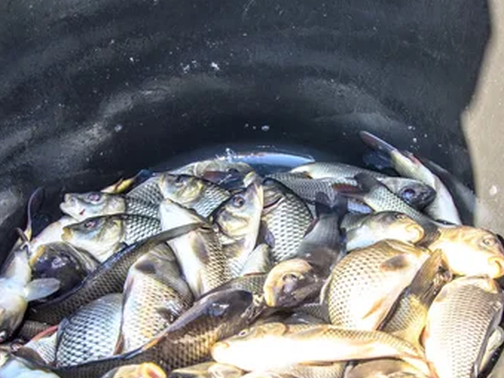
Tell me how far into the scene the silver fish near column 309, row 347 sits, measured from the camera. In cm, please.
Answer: Approximately 43.4 centimetres.
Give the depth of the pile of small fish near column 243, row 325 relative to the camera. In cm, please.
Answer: It's roughly 46.5 centimetres from the lens.
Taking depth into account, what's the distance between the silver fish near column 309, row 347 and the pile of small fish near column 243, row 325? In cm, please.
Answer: 4.3 centimetres or so.
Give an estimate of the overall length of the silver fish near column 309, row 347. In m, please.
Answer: 0.086 metres, roughly.
